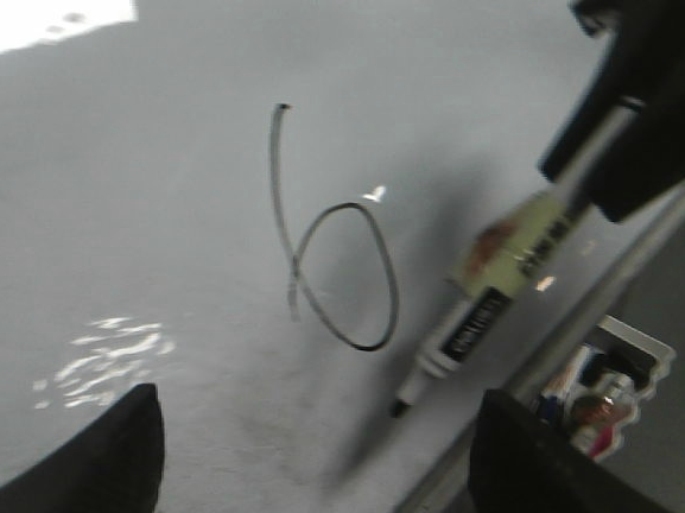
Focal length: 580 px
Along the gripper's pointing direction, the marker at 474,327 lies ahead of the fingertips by 8.2 cm.
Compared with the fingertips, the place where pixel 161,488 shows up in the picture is lower.
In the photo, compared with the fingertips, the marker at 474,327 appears higher.
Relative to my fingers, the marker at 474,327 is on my right.
